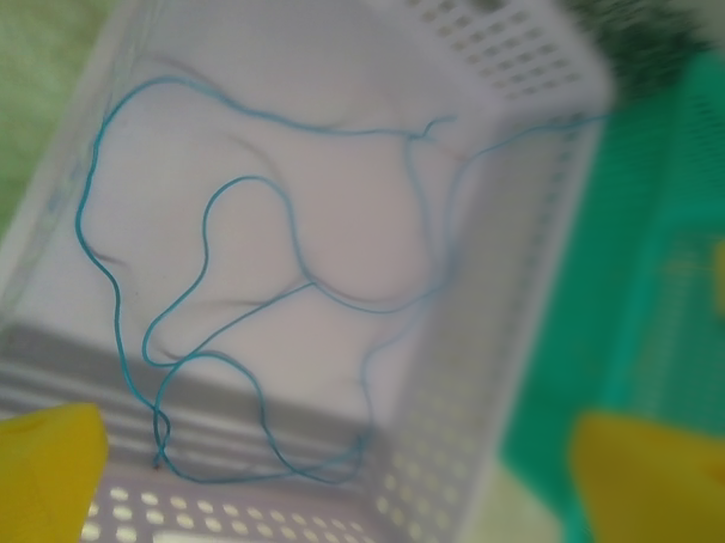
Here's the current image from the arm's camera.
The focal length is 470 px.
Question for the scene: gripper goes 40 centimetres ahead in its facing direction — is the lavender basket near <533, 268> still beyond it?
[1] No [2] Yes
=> 1
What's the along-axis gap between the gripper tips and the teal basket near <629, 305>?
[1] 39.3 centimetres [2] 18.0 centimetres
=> 2
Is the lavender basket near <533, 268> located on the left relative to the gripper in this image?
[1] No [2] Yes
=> 1
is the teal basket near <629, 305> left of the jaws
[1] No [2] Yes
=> 1
